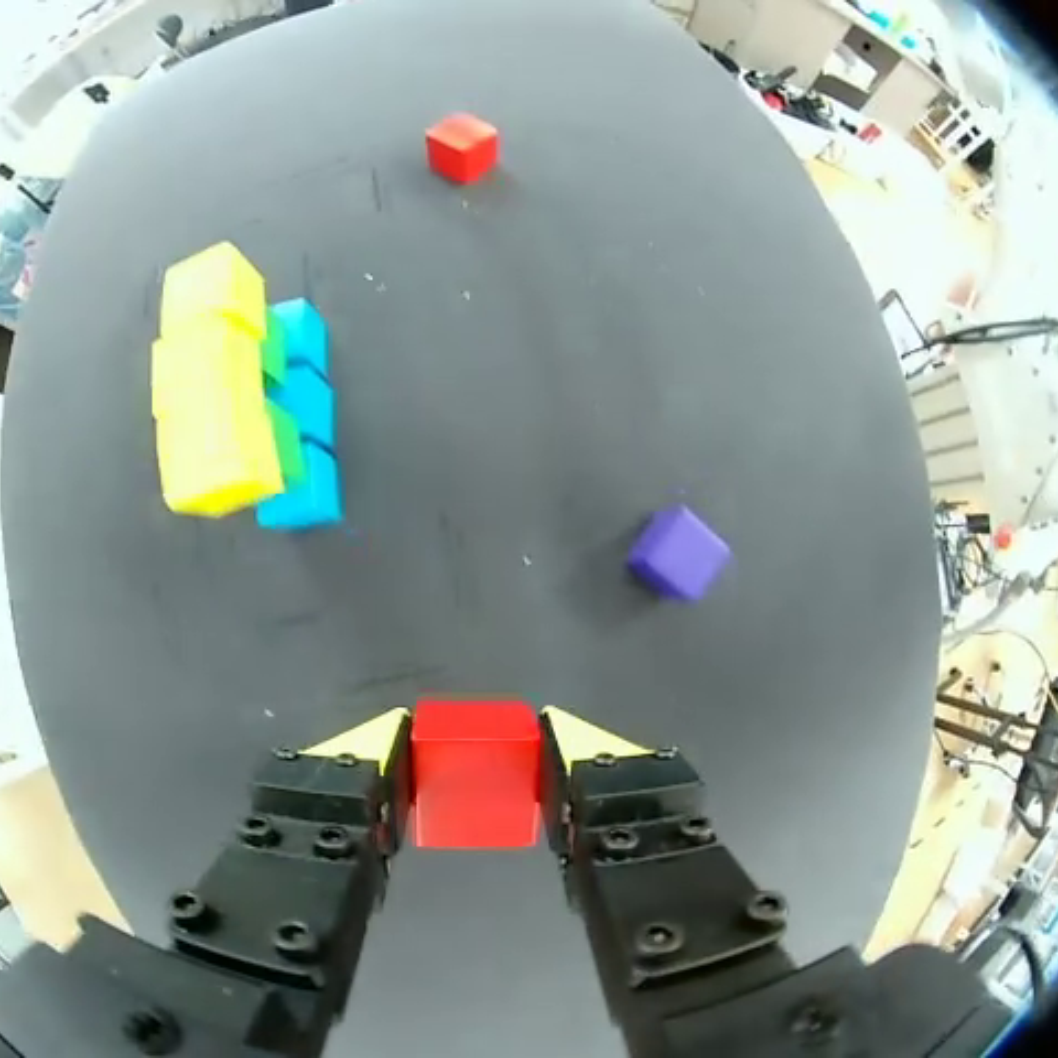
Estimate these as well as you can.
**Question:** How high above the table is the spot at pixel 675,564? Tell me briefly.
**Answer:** Relative to the table, the height of the spot at pixel 675,564 is 3.0 centimetres.

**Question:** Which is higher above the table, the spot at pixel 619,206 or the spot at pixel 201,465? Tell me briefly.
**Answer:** The one that's higher is the spot at pixel 201,465.

